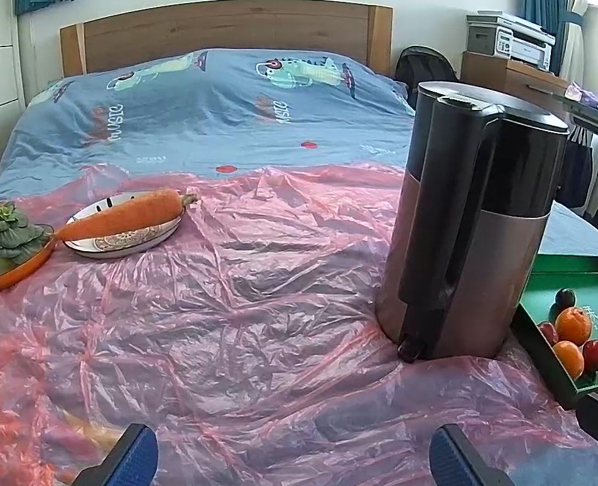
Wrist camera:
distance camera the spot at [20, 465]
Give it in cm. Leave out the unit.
19.9

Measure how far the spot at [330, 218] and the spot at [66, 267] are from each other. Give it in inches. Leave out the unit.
14.0

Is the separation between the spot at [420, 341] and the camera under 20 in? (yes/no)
Yes.

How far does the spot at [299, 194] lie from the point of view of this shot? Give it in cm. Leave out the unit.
60.3

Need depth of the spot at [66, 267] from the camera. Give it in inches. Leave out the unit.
17.1

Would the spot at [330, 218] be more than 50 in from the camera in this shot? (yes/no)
No.

